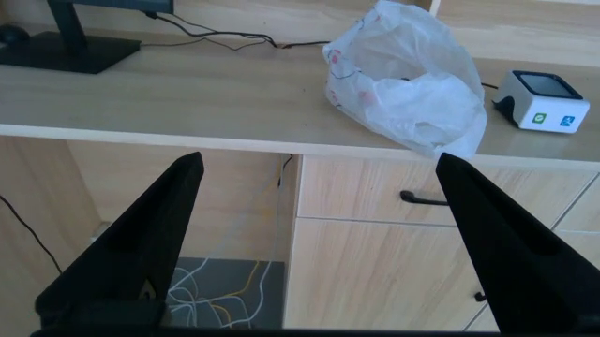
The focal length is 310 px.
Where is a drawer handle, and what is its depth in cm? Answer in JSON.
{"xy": [407, 196], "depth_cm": 48.7}
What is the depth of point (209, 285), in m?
1.281
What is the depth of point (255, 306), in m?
1.228
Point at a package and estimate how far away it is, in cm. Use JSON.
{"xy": [405, 82], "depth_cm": 38.2}
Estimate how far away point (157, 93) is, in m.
0.529
